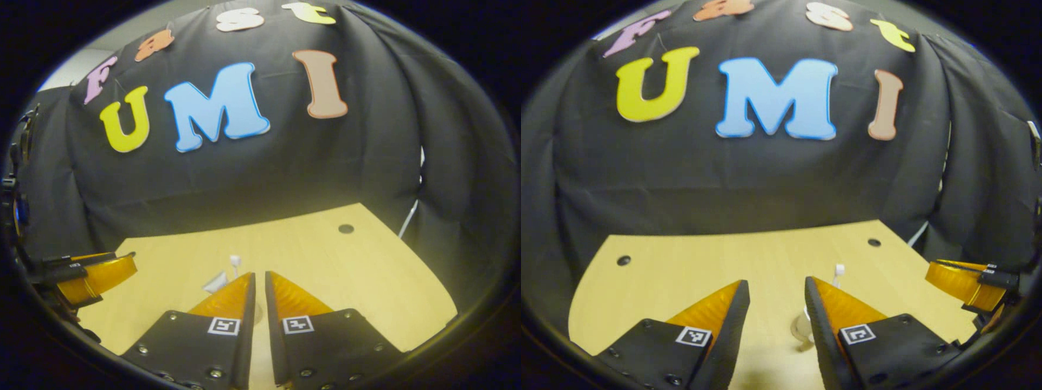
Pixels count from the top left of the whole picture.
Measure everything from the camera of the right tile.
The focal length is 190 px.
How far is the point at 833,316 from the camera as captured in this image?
8.2 cm

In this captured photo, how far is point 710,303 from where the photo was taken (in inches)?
3.72

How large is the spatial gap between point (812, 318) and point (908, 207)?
2.870ft

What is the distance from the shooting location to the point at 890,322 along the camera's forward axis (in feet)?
0.195

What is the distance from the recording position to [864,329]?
59 millimetres

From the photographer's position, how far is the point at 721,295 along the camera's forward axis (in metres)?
0.108

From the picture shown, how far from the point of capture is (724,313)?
86 mm

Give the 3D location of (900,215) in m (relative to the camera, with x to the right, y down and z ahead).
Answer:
(0.561, 0.100, 0.752)

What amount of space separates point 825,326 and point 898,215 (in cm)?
86.1

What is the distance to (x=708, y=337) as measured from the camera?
0.055 metres

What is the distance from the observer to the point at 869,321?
0.070 metres

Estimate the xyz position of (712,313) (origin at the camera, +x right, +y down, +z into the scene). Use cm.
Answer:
(-4.0, 7.8, 8.3)
